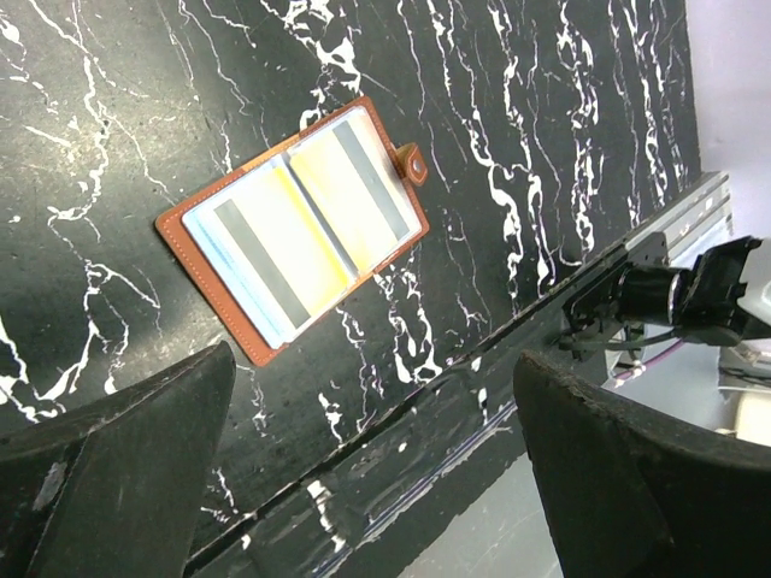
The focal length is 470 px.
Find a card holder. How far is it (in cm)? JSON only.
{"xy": [280, 240], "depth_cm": 27.6}
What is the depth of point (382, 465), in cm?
35.4
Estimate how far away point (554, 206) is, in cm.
44.1
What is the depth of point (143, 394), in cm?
9.8
